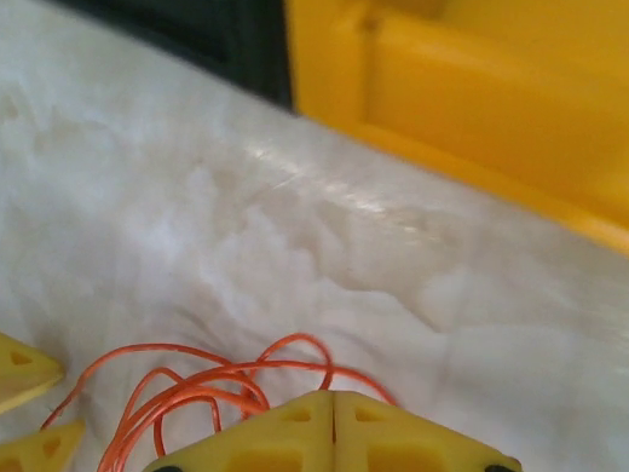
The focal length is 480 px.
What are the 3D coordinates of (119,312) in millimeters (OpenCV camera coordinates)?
(-64, 25, 157)

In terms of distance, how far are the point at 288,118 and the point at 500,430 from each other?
99mm

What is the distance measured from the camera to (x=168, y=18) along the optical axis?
10.8 centimetres

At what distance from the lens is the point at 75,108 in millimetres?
164

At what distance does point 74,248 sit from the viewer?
0.164 metres

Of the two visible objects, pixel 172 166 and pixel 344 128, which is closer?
pixel 344 128

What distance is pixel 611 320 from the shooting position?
0.346ft

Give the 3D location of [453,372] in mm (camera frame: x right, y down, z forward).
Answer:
(35, 34, 118)

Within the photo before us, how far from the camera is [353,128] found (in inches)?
3.63

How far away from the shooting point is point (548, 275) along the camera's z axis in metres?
0.110

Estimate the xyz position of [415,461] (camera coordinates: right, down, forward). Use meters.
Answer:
(0.015, 0.034, 0.071)

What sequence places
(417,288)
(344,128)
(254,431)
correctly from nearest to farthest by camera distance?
1. (254,431)
2. (344,128)
3. (417,288)

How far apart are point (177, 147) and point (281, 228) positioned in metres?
0.044

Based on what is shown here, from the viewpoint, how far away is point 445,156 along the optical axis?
0.282 feet

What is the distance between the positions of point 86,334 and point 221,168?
7.5 centimetres

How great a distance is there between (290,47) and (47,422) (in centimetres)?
15.3

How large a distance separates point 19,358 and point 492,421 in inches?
5.65

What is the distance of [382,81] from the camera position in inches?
3.24

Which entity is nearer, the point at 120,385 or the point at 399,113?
the point at 399,113

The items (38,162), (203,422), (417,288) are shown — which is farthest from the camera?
(38,162)

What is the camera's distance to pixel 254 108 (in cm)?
13.9

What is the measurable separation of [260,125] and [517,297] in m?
0.083

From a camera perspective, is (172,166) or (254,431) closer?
(254,431)
